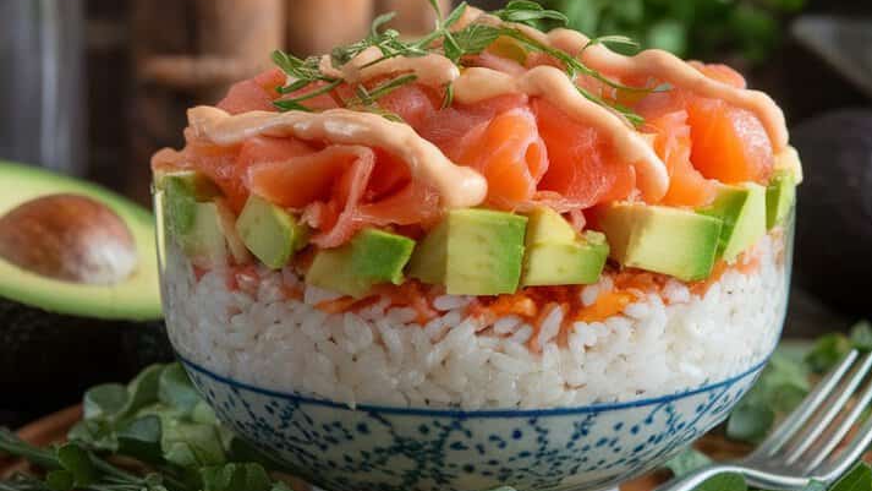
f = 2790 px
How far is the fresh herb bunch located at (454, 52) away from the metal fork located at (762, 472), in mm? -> 145 millimeters
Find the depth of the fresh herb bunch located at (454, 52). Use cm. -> 70.6 centimeters
